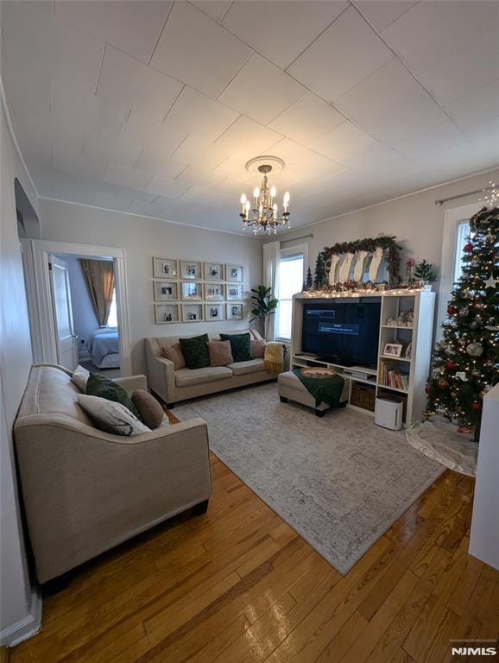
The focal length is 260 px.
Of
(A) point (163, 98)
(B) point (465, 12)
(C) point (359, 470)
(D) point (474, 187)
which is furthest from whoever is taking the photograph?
(D) point (474, 187)

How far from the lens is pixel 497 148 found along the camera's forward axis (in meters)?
2.23

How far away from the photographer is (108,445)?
1327mm

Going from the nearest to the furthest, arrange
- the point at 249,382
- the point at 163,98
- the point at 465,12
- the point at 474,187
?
the point at 465,12, the point at 163,98, the point at 474,187, the point at 249,382

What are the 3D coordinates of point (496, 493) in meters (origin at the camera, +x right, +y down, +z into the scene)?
(1.29, 0.85, 1.37)

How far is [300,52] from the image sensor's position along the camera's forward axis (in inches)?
52.6

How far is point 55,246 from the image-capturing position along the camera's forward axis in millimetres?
3260

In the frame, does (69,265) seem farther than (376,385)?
Yes

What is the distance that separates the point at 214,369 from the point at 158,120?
2813 mm

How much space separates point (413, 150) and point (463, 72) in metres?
0.80

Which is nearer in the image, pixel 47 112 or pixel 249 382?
pixel 47 112

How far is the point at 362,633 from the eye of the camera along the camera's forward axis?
110 centimetres

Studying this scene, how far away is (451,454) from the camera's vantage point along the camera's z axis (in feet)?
7.61

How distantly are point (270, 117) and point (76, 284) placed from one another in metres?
6.19

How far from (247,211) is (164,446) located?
2.06 m

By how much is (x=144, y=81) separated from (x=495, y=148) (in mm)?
2778

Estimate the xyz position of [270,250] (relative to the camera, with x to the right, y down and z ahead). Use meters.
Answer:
(0.40, -1.51, 4.91)

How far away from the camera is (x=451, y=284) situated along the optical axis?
2.87 m

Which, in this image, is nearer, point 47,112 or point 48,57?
point 48,57

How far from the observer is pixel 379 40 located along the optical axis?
50.5 inches

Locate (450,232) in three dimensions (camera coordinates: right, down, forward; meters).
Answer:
(2.19, -1.08, 2.86)

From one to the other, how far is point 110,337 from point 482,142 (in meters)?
6.07

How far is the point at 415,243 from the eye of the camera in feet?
10.4
